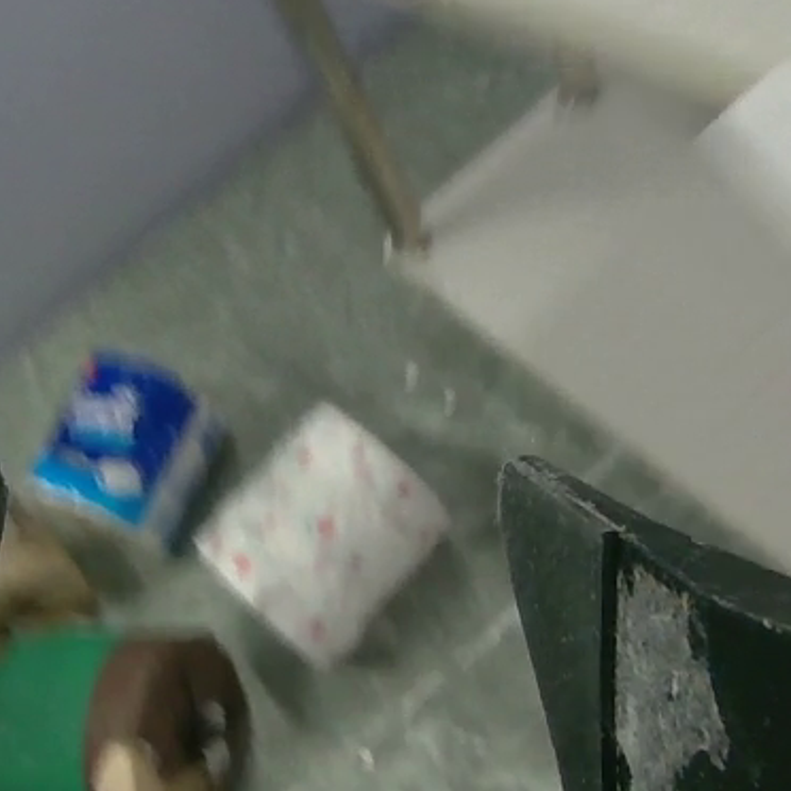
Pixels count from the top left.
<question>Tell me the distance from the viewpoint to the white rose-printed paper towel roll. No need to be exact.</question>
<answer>roughly 19 inches</answer>
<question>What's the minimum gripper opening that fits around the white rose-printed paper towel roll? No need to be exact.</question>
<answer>roughly 5 inches</answer>
